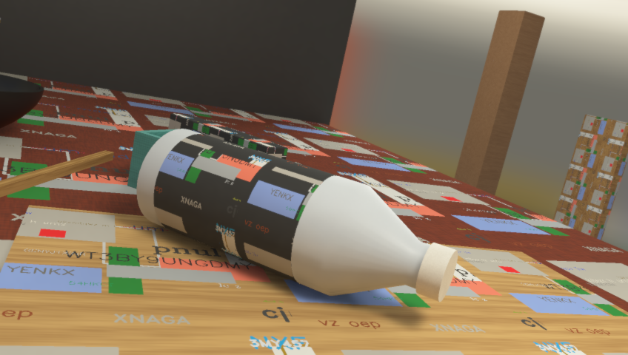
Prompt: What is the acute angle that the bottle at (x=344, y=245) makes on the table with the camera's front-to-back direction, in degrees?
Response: 64 degrees

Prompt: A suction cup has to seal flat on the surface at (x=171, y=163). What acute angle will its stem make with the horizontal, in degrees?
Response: 31 degrees

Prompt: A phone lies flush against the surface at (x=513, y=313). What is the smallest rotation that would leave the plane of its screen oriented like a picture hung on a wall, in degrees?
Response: 90 degrees

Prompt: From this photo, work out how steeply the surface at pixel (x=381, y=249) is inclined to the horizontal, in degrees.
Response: 72 degrees

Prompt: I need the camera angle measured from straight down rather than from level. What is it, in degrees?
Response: 79 degrees

